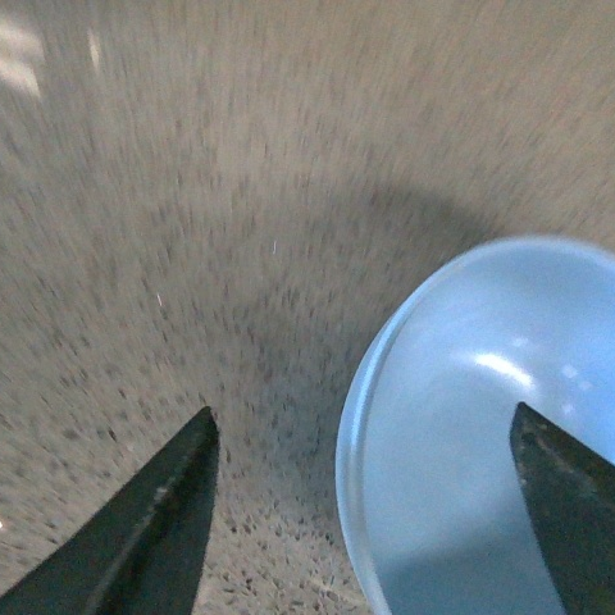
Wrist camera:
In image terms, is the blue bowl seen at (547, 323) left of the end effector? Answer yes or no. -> No.
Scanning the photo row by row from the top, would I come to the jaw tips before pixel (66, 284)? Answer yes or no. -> No.
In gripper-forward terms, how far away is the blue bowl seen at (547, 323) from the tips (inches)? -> 3.5 inches.
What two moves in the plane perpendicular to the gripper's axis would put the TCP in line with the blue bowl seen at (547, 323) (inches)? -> 3.2 inches to the right, 1.2 inches down.
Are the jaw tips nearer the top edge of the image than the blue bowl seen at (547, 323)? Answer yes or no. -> No.
